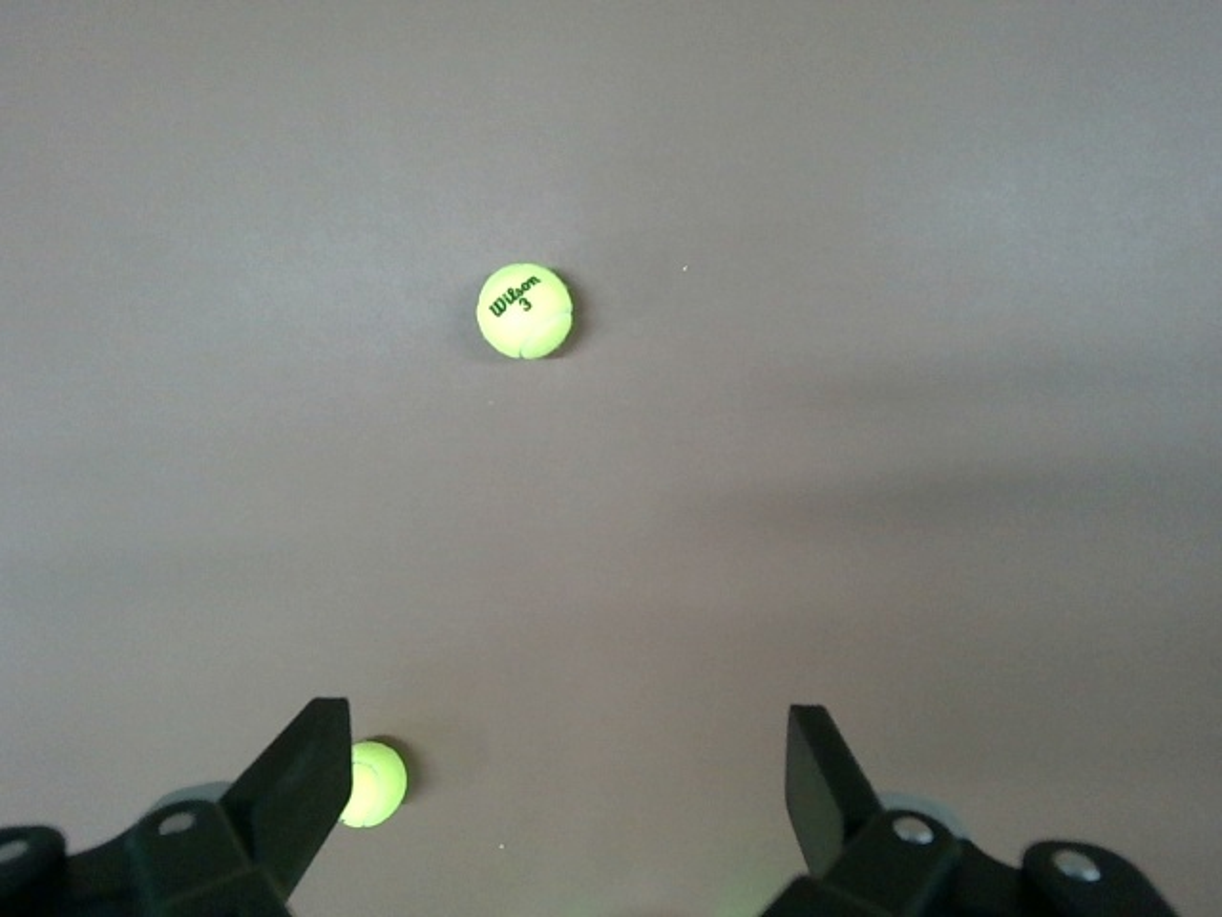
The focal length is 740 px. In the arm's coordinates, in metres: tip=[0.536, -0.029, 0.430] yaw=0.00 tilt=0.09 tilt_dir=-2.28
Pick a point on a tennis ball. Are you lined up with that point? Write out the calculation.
Tennis ball: pixel (524, 310)
Where the gripper would land: (636, 459)
Offset right in the picture ≈ -0.074 m
Offset up in the picture ≈ 0.115 m
Picture right, in the arm's axes = (cos(yaw), sin(yaw)) = (cos(0.00), sin(0.00)) = (1.000, 0.000)
Picture up, in the arm's axes = (-sin(yaw), cos(yaw)) = (0.000, 1.000)
Move = offset right × picture right + offset up × picture up = -0.074 × (1.000, 0.000) + 0.115 × (0.000, 1.000) = (-0.074, 0.115) m
Target = tip + move = (0.536, -0.029) + (-0.074, 0.115) = (0.462, 0.086) m
Length of the move = √((-0.074)² + 0.115²) = 0.137 m
Lined up (within 0.02 m)? 0.137 ≥ 0.02, so no
